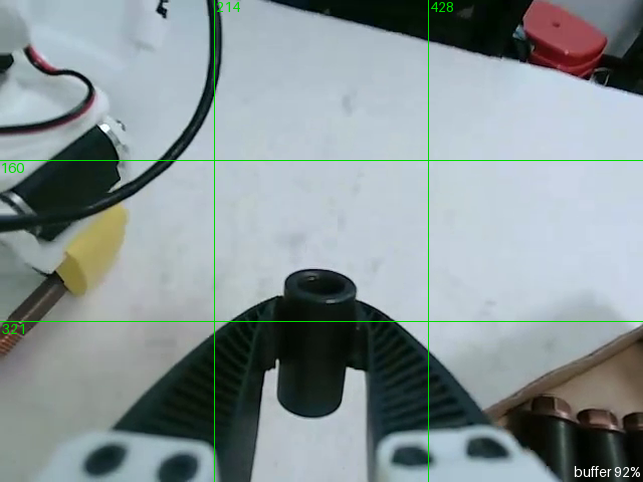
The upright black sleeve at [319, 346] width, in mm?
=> 21mm.
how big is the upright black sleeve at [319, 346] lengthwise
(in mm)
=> 42mm.
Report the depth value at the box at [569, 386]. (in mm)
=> 220mm.
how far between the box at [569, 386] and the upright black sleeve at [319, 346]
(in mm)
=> 160mm.
